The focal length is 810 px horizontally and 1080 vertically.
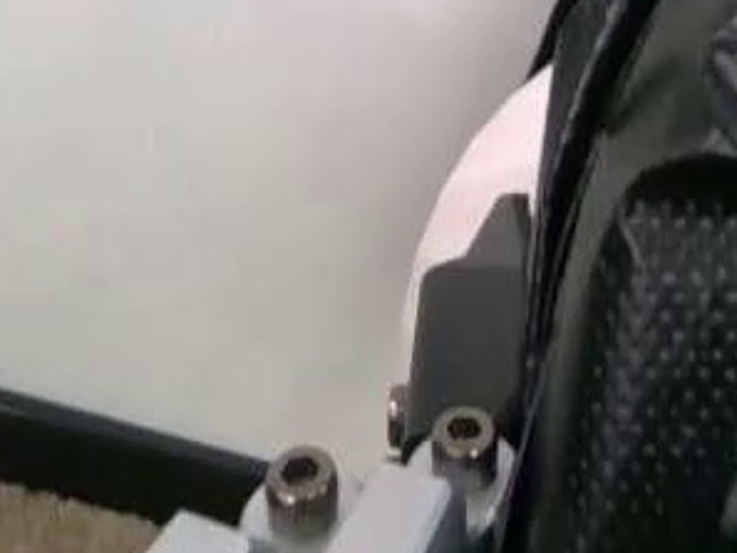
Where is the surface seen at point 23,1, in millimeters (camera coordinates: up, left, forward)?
(93, 153, 381)

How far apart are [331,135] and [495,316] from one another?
0.318 m

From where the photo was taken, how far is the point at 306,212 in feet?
1.458

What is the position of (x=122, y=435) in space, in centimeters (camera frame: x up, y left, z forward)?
(-6.9, 14.0, 49.3)

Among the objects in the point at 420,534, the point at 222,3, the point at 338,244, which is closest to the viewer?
the point at 420,534

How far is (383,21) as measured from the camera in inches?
15.75

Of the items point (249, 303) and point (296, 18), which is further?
point (249, 303)

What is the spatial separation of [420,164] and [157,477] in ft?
0.710

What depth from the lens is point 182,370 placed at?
0.483m

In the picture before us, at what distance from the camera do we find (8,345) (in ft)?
1.522

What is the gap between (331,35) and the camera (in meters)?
0.401

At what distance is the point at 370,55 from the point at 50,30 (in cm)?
14.7

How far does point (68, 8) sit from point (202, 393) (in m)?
0.183

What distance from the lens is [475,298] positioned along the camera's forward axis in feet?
0.390

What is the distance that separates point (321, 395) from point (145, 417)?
0.102 m

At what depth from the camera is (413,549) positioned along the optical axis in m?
0.080

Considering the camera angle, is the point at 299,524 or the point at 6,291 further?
the point at 6,291

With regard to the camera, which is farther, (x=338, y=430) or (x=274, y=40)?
(x=338, y=430)

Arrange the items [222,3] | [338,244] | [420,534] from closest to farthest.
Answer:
[420,534] < [222,3] < [338,244]

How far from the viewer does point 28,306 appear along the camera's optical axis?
454 millimetres

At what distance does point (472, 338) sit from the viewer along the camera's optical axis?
0.373 feet

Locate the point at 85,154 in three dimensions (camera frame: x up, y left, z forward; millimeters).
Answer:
(45, 137, 417)

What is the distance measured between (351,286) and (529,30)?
14.9cm
